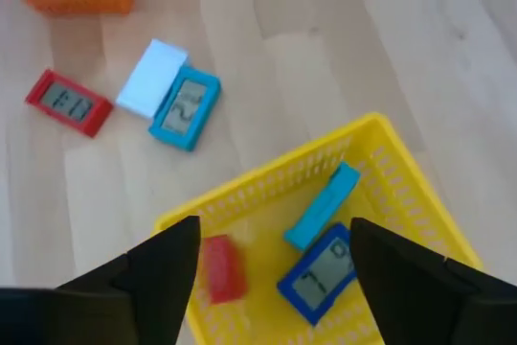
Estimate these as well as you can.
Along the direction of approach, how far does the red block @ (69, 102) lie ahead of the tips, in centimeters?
roughly 16.2 centimeters
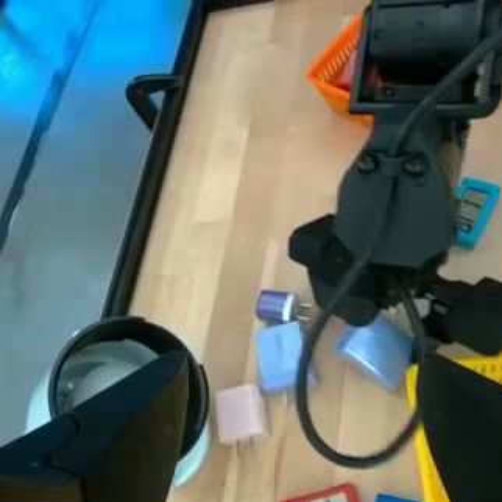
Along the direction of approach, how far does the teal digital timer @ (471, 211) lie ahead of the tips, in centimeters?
roughly 35.9 centimeters
